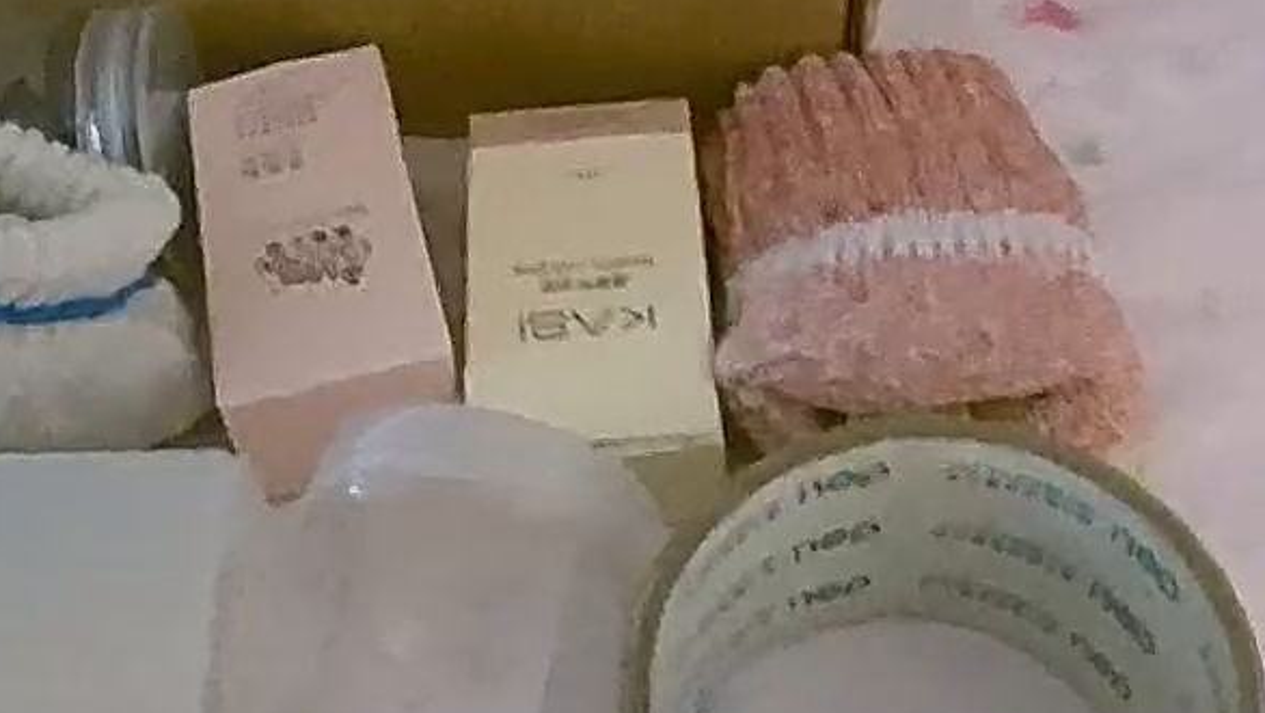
Input: If the hand sits mid-frame, which side of it, right or left, has more room to spare because of the cardboard box at (316, 256)?
Output: right
Input: Is the pixel column number of the cardboard box at (316, 256) lower than that of the image's centre column?
Output: yes
